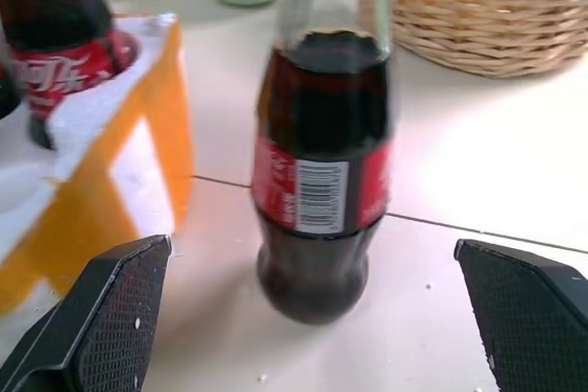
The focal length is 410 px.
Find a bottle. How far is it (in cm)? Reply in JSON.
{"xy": [320, 177], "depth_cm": 13.2}
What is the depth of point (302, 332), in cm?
19.6
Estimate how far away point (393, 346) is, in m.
0.19
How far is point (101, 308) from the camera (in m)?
0.07
